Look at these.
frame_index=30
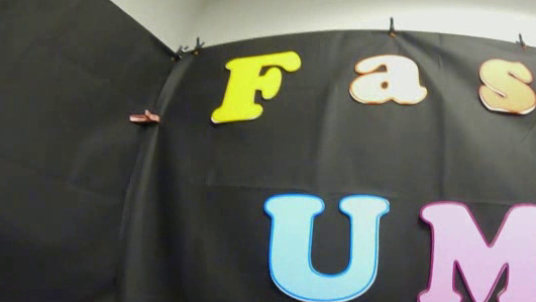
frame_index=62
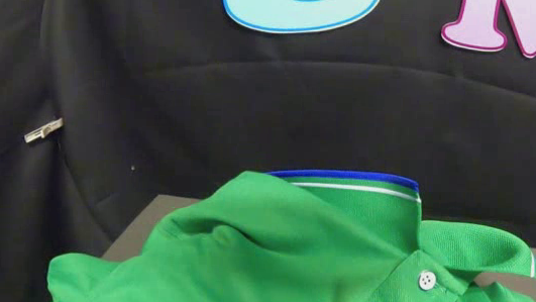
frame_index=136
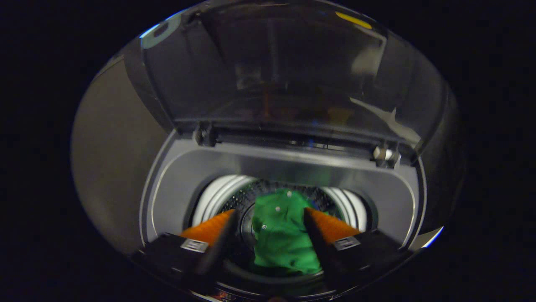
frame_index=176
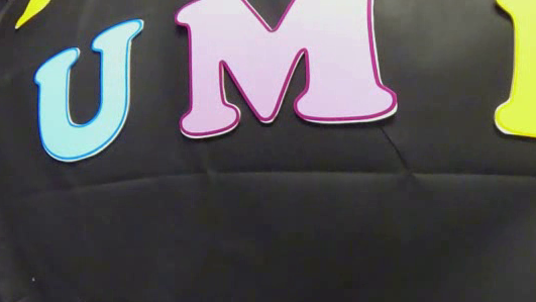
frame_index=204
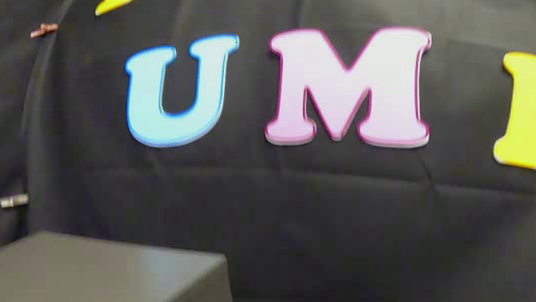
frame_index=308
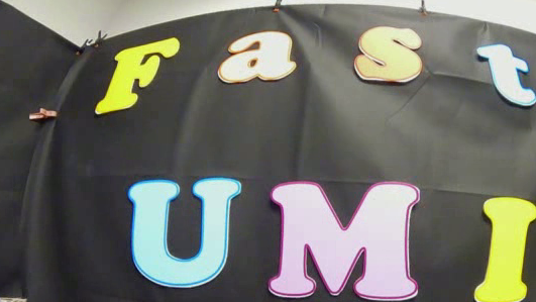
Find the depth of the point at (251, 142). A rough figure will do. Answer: 87 cm
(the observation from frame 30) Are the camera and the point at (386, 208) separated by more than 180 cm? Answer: no
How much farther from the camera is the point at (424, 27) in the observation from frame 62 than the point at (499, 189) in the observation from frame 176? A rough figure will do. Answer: 10 cm
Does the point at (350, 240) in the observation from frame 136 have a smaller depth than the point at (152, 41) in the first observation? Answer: yes
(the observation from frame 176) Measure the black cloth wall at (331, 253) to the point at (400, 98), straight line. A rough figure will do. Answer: 31 cm
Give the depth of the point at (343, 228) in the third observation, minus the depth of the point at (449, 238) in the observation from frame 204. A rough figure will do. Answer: -49 cm
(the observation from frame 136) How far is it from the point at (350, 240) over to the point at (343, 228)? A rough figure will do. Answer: 3 cm
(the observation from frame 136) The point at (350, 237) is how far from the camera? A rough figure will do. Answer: 7 cm
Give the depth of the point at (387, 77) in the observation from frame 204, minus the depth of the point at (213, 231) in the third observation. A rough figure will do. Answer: 54 cm
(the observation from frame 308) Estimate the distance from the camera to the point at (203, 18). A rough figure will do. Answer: 117 cm
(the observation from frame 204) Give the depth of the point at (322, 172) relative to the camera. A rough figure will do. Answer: 66 cm
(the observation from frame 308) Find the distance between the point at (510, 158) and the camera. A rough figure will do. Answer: 66 cm
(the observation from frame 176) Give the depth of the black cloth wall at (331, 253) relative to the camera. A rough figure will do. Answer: 52 cm
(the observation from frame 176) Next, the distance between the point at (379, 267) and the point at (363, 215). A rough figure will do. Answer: 11 cm
